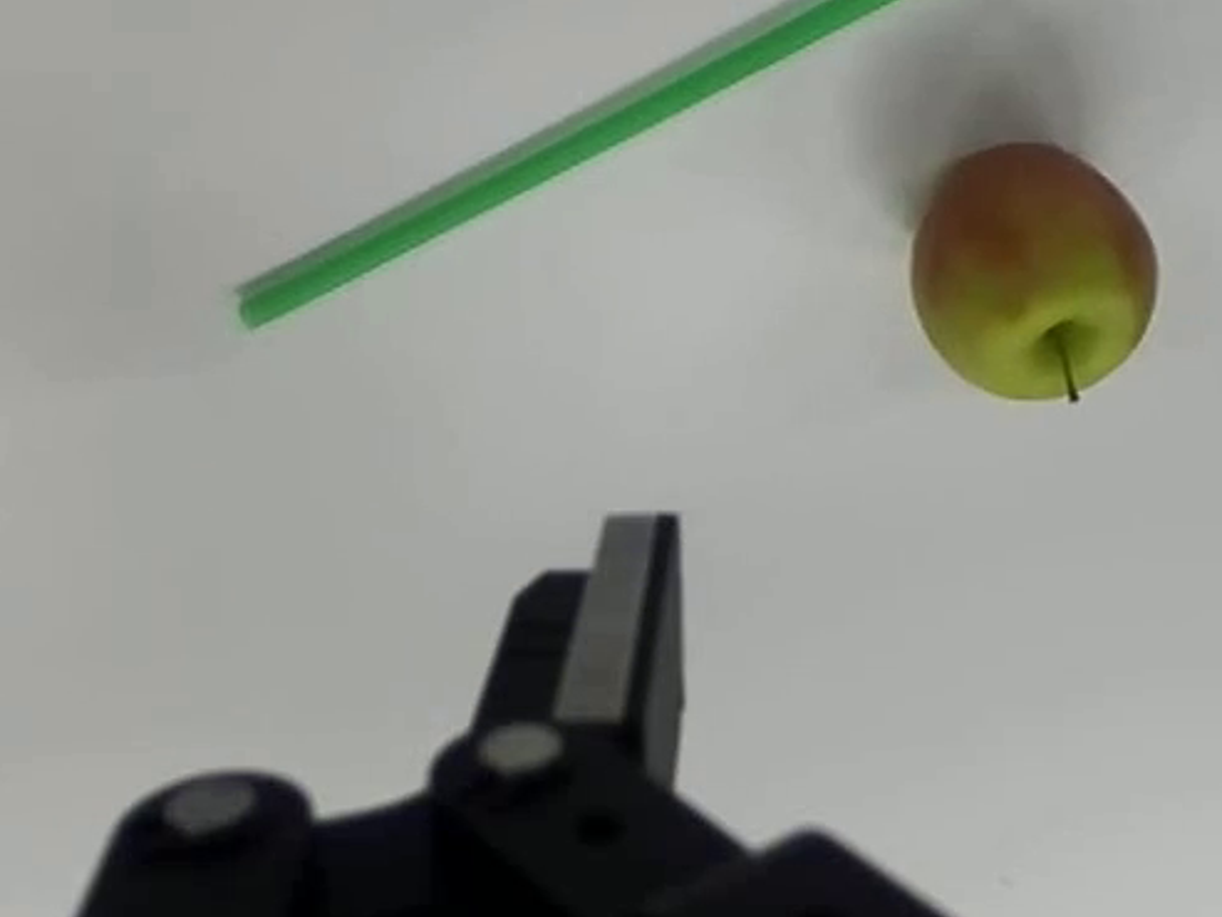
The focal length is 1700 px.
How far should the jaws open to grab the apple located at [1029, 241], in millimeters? 64
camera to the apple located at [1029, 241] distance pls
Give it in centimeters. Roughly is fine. 44
